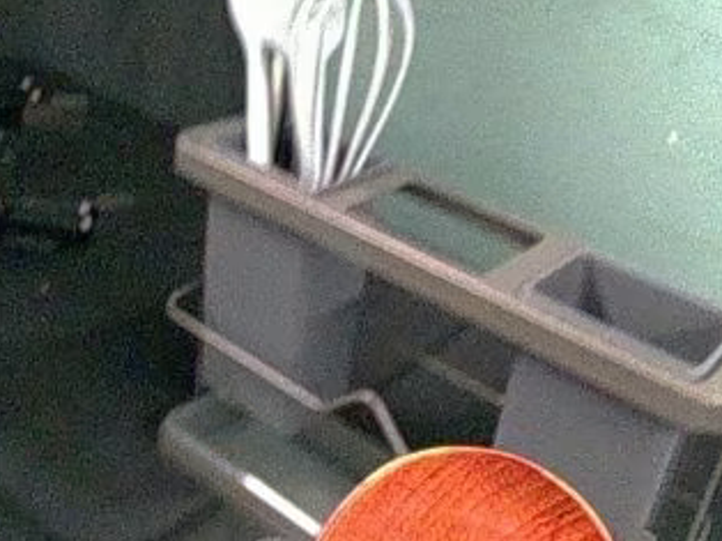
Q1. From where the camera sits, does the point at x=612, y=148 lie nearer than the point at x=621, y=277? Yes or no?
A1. no

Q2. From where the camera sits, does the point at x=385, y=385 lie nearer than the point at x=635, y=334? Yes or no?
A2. no

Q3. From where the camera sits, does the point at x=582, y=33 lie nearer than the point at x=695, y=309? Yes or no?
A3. no

